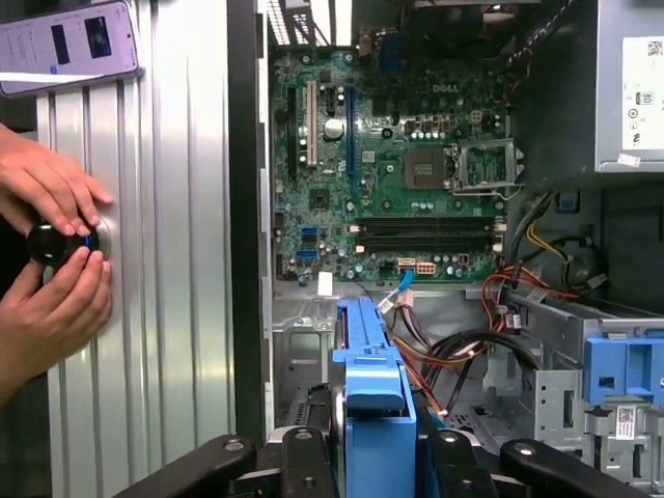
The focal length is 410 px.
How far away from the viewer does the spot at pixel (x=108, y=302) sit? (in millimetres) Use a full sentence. The spot at pixel (x=108, y=302) sits 458 millimetres from the camera.
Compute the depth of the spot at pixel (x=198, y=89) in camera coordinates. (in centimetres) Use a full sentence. In this image, the depth of the spot at pixel (x=198, y=89) is roughly 45.3 centimetres.
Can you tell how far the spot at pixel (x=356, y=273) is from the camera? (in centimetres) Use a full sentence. Looking through the camera, the spot at pixel (x=356, y=273) is about 44.1 centimetres away.
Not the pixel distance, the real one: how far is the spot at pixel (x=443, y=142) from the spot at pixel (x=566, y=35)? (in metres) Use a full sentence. As the crow flies, the spot at pixel (x=443, y=142) to the spot at pixel (x=566, y=35) is 0.140 metres.
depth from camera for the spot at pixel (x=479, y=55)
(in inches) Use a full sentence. The distance between the lens and the spot at pixel (x=479, y=55) is 15.6 inches.
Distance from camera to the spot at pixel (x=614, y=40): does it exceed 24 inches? No.
